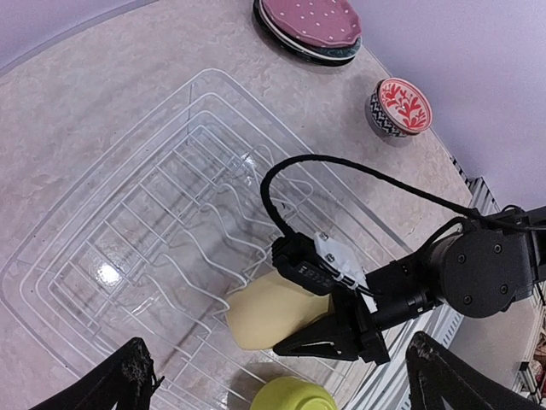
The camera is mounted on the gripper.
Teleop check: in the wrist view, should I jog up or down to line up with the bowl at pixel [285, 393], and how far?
down by 218 millimetres
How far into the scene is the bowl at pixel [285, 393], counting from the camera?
~282 millimetres
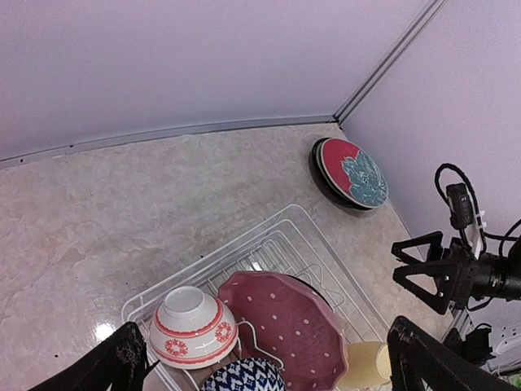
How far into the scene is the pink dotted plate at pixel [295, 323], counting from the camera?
~295 millimetres
